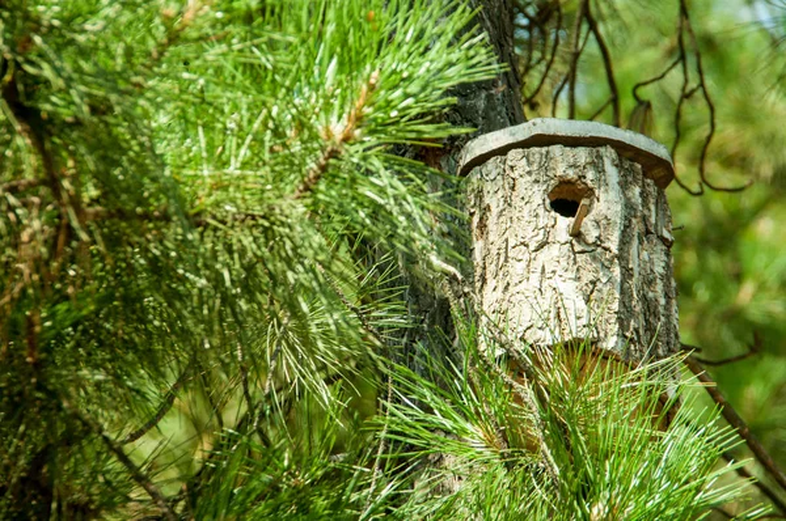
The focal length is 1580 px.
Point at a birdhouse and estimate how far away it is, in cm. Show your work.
Position in the image: (574, 234)
Edge pixels: (514, 127), (642, 358)
Span in the image = sqrt((642 - 514)^2 + (358 - 127)^2) = 264 px
True span ≈ 25.0 cm
Depth = focal length * true span / span in the image = 1580 * 25.0 / 264 = 149.6 cm
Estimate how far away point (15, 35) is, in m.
1.097
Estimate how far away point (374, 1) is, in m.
1.184
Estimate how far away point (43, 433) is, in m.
1.199
